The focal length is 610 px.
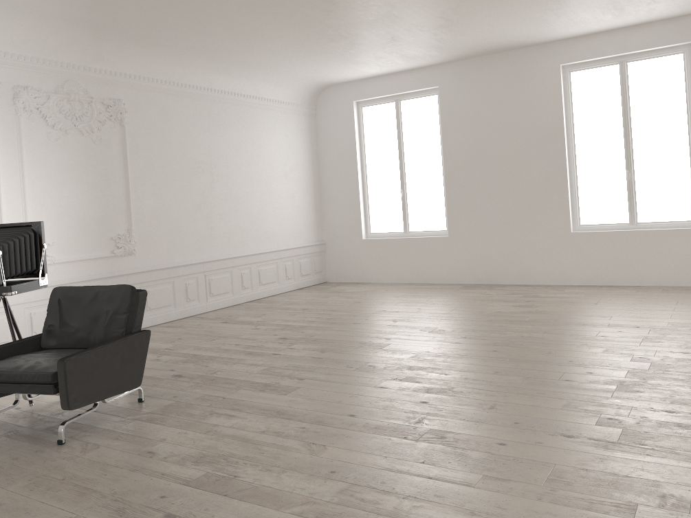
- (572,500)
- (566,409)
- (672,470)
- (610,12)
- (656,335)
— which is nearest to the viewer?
(572,500)

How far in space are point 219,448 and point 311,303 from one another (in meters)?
5.57

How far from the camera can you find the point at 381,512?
3011mm

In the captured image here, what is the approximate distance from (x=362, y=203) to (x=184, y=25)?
204 inches

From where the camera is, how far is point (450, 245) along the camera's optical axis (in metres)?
10.6

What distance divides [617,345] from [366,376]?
2404 millimetres

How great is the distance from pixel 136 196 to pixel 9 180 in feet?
5.65

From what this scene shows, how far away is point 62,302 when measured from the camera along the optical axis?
197 inches

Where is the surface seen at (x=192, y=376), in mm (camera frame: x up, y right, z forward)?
(-1077, -1410, 5715)

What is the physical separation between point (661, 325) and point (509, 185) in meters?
4.04

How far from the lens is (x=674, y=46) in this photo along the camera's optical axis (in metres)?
8.54

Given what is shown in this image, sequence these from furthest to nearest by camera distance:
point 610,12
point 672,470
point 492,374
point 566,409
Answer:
1. point 610,12
2. point 492,374
3. point 566,409
4. point 672,470

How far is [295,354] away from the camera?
248 inches

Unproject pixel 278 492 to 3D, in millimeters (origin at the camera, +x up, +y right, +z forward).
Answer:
(-1217, -349, 3290)

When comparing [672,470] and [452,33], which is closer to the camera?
[672,470]

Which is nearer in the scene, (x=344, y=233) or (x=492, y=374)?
(x=492, y=374)

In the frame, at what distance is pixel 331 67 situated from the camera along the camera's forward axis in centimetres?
1001

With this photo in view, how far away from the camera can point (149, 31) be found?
740 centimetres

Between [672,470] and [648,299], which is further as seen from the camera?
[648,299]

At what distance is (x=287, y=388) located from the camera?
5.12 meters

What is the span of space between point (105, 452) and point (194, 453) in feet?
1.99

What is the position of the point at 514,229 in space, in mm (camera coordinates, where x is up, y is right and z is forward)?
(483, 2774, 9969)

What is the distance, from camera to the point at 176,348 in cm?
694
